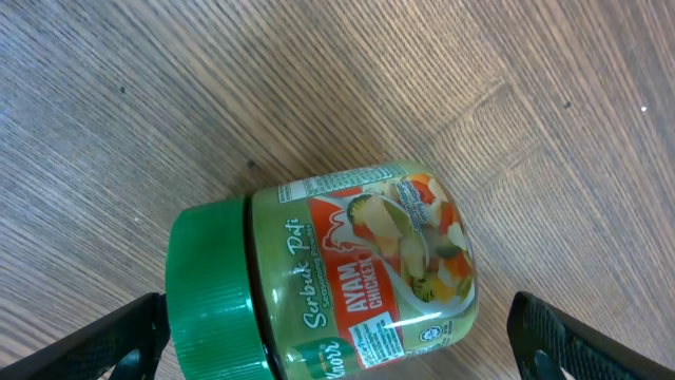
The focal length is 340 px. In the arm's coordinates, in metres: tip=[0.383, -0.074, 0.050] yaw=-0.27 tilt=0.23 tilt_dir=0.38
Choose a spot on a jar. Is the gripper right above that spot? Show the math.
Jar: pixel (322, 265)
Spot straight below the gripper: (334, 311)
Error right in the picture ≈ -0.004 m
Error up in the picture ≈ 0.017 m
Picture right, in the arm's axes = (cos(yaw), sin(yaw)) = (cos(-0.27), sin(-0.27)) = (0.964, -0.267)
Picture up, in the arm's axes = (-sin(yaw), cos(yaw)) = (0.267, 0.964)
Move = error right × picture right + error up × picture up = -0.004 × (0.964, -0.267) + 0.017 × (0.267, 0.964) = (0.001, 0.017) m
New position = tip + move = (0.383, -0.074) + (0.001, 0.017) = (0.384, -0.057) m
Length of the move = √(0.001² + 0.017²) = 0.017 m
Lined up (within 0.02 m)? 0.017 < 0.02, so yes
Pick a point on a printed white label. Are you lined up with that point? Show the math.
Printed white label: pixel (378, 344)
Spot straight below the gripper: (334, 311)
Error right in the picture ≈ 0.009 m
Error up in the picture ≈ -0.004 m
Picture right, in the arm's axes = (cos(yaw), sin(yaw)) = (cos(-0.27), sin(-0.27)) = (0.964, -0.267)
Picture up, in the arm's axes = (-sin(yaw), cos(yaw)) = (0.267, 0.964)
Move = error right × picture right + error up × picture up = 0.009 × (0.964, -0.267) + (-0.004) × (0.267, 0.964) = (0.008, -0.006) m
New position = tip + move = (0.383, -0.074) + (0.008, -0.006) = (0.391, -0.080) m
Length of the move = √(0.008² + (-0.006)²) = 0.010 m
Lined up (within 0.02 m)? 0.010 < 0.02, so yes
